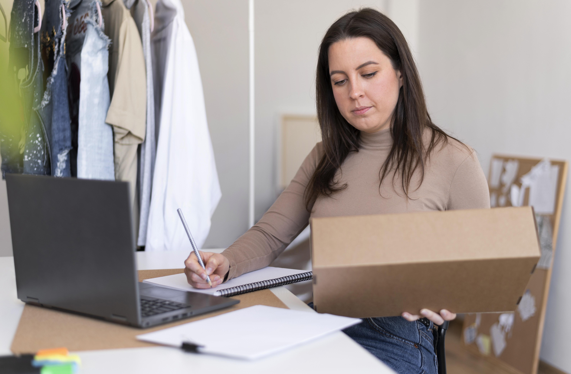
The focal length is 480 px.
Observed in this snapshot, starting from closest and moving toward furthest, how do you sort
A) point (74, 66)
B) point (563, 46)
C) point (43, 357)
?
point (43, 357)
point (74, 66)
point (563, 46)

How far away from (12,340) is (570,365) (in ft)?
7.24

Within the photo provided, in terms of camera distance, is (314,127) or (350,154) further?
(314,127)

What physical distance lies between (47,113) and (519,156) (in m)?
2.10

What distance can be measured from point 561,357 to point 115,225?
2188 mm

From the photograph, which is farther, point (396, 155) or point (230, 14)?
point (230, 14)

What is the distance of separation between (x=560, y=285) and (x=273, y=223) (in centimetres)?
159

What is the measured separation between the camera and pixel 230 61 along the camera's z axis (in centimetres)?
231

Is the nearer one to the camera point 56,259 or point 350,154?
point 56,259

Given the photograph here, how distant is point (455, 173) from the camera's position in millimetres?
1112

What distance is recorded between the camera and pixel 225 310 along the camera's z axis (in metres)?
0.79

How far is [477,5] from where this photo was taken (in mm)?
2691

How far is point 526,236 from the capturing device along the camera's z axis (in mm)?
701

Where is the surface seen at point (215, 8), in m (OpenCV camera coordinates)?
(-0.31, -0.80, 2.16)

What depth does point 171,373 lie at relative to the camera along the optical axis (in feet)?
1.80

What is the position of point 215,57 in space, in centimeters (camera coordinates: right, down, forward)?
(-33, -61, 229)

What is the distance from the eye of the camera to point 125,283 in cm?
66

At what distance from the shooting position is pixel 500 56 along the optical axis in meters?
2.53

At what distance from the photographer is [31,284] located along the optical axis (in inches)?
31.4

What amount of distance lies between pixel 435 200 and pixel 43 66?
124cm

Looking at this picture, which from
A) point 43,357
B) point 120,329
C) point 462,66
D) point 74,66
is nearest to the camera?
point 43,357

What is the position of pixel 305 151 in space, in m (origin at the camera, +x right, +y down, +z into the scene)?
(0.13, -0.24, 3.23)

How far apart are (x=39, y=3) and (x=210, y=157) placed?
2.34ft
